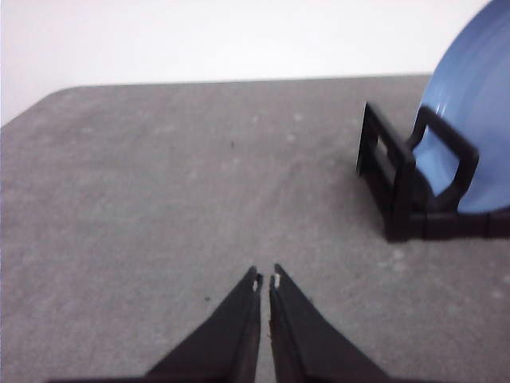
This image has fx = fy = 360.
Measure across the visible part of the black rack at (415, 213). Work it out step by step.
Real span ≈ 12.1 cm
Opposite edges: (430, 109), (435, 239)
Apparent span = √((435 - 430)² + (239 - 109)²) = 130 px
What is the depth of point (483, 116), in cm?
33.6
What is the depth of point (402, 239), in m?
0.301
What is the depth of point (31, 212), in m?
0.356
